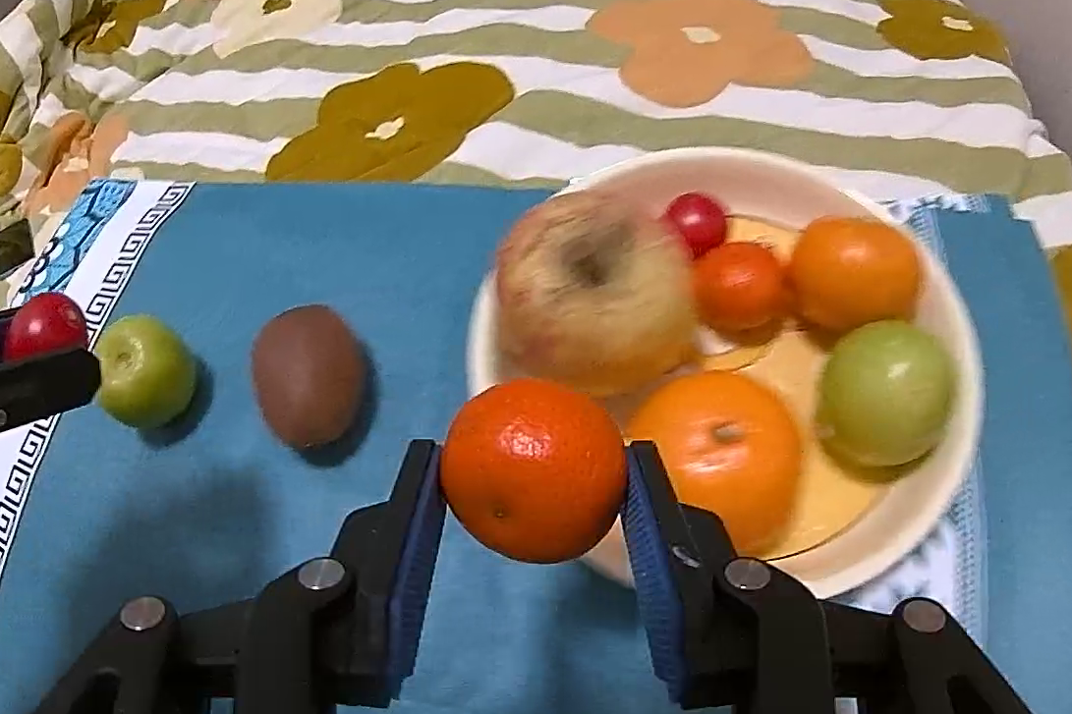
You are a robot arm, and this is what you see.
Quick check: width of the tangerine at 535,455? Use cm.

3.5 cm

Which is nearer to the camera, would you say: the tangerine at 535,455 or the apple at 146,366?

The tangerine

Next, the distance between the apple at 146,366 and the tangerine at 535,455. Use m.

0.215 m

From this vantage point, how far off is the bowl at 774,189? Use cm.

26.4 cm

